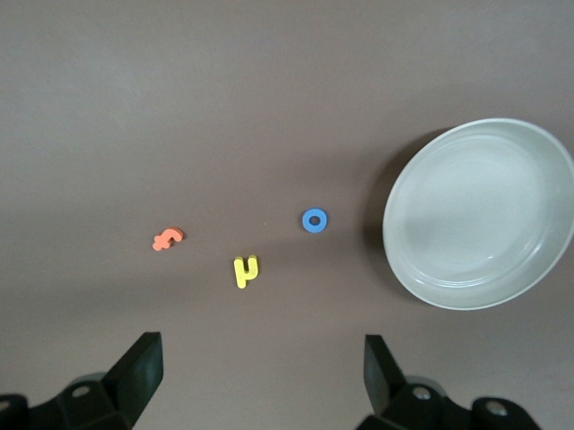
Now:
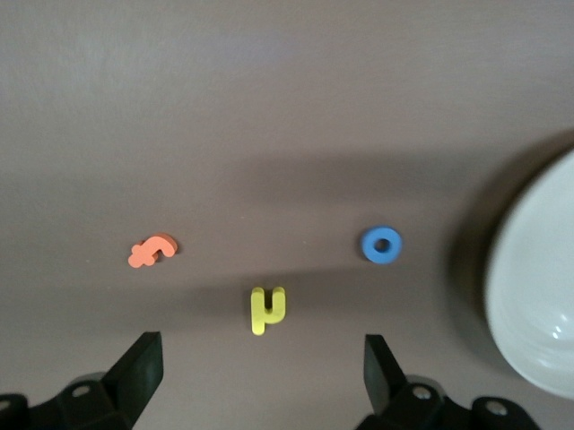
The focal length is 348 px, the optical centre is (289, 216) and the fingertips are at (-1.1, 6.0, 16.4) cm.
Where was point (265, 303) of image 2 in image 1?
[243, 266]
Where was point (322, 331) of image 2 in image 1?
[285, 282]
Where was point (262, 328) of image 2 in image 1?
[244, 283]
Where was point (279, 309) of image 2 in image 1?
[253, 269]
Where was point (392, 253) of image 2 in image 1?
[322, 225]
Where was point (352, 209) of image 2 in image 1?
[294, 196]
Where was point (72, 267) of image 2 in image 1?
[116, 255]
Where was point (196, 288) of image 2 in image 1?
[198, 260]
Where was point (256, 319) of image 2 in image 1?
[239, 277]
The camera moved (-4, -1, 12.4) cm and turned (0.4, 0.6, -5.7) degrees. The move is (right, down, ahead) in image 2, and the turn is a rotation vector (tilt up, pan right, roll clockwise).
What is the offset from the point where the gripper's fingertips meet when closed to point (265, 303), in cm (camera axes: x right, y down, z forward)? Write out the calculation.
In image 1: (243, 266)
Lens distortion: small
Without the rotation = (243, 266) rotated by (-0.4, -0.6, 5.7) degrees = (234, 264)
Disparity in y = 264 − 303 = -39 px
Pixels from centre = 264 − 216 = 48 px
Depth = (focal length × move down − pixels from centre × move ahead) ÷ disparity = (348 × (-1) − 48 × 12.4) ÷ (-39) = (-348 − 595.2) ÷ (-39) = -943.2 ÷ (-39) = 24.2 cm
Right of the camera = (x − centre x) × depth ÷ focal length = (265 − 289) × 24.2 ÷ 348 = -1.7 cm
Down from the camera = (y − centre y) × depth ÷ focal length = (303 − 216) × 24.2 ÷ 348 = 6.0 cm
From the fingertips = (right, down, depth) − fingertips = (-1.7, 6.0, 24.2) − (-1.1, 6.0, 16.4) = (-0.6, 0.0, 7.8) cm
Would closing now pinch that exact spot? no
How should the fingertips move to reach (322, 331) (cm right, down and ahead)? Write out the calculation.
In image 1: (285, 282)
Lens distortion: small
Without the rotation = (285, 282) rotated by (-0.4, -0.6, 5.7) degrees = (275, 284)
Disparity in x = 275 − 322 = -47 px
Pixels from centre = 275 − 289 = -14 px
Depth = (focal length × move right − pixels from centre × move ahead) ÷ disparity = (348 × (-4) − (-14) × 12.4) ÷ (-47) = (-1392 − (-173.6)) ÷ (-47) = -1218.4 ÷ (-47) = 25.9 cm
Right of the camera = (x − centre x) × depth ÷ focal length = (322 − 289) × 25.9 ÷ 348 = 2.5 cm
Down from the camera = (y − centre y) × depth ÷ focal length = (331 − 216) × 25.9 ÷ 348 = 8.6 cm
From the fingertips = (right, down, depth) − fingertips = (2.5, 8.6, 25.9) − (-1.1, 6.0, 16.4) = (3.6, 2.6, 9.5) cm
Would closing now pinch that exact spot? no
